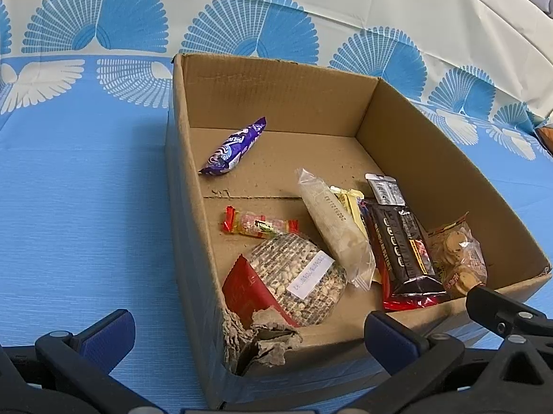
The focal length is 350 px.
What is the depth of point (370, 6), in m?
0.607
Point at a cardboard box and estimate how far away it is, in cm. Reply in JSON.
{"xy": [442, 178], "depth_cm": 35.0}
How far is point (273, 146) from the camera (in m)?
0.440
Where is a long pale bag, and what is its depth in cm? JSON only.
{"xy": [335, 225], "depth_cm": 29.2}
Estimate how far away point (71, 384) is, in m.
0.069
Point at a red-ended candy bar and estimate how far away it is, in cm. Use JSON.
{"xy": [259, 224], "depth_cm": 32.1}
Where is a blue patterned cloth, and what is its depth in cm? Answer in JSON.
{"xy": [39, 220], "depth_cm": 32.0}
